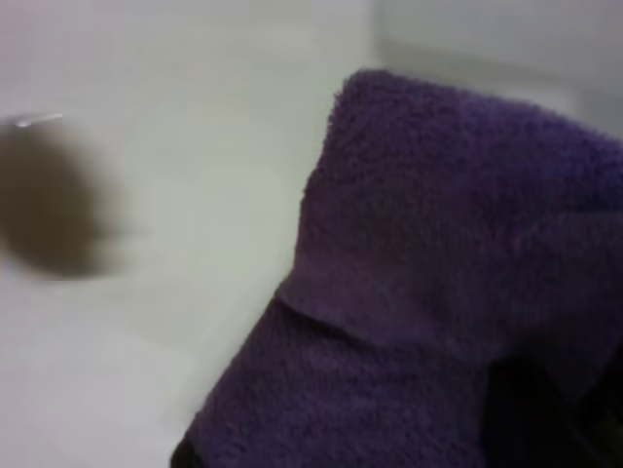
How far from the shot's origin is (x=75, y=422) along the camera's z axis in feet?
0.490

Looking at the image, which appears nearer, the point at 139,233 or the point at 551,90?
the point at 551,90

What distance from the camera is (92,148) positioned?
0.419 ft

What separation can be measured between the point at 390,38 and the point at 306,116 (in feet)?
0.071

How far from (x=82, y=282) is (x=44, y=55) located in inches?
1.97

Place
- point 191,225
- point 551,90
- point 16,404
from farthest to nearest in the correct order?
point 16,404 → point 191,225 → point 551,90

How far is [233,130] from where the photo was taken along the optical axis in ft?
0.397

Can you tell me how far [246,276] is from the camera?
13.0 centimetres

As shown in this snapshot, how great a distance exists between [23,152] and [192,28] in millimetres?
47

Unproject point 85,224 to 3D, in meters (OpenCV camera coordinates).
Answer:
(-0.049, -0.003, 0.133)

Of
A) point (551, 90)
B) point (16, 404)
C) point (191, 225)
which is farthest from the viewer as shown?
point (16, 404)

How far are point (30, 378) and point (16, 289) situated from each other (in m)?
0.024

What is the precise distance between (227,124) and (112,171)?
0.028 meters

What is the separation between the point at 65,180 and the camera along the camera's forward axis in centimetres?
13.1

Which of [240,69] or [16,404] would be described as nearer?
[240,69]

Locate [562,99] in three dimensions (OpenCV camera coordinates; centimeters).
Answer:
(4.7, -2.5, 10.9)

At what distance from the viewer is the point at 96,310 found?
139mm

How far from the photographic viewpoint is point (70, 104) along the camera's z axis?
0.126m

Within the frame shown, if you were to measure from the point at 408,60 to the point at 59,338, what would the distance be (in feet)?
0.334

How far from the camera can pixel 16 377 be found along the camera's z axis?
0.149 metres

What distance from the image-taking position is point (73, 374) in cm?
14.5

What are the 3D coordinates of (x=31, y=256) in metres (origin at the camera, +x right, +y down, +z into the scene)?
(-0.063, 0.004, 0.138)

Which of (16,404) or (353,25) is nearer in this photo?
(353,25)
